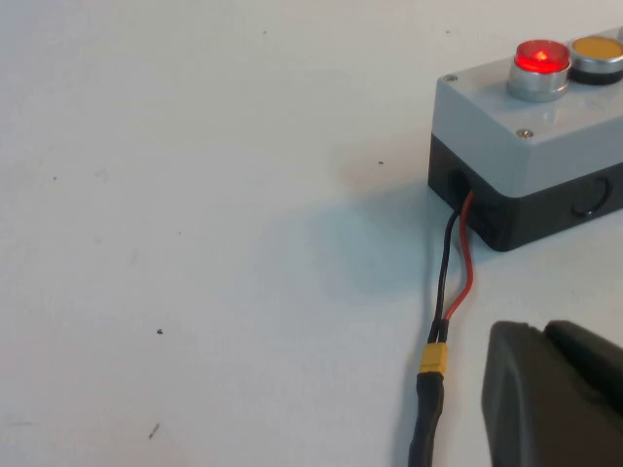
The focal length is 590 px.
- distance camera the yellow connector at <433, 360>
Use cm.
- 24.8 cm.
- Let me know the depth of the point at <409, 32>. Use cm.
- 50.2 cm.
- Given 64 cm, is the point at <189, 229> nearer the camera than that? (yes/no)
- Yes.
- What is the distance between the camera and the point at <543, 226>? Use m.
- 0.300 m.
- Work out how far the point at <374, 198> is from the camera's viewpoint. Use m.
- 0.342 m.
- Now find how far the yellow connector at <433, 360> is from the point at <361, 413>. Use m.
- 0.038 m.
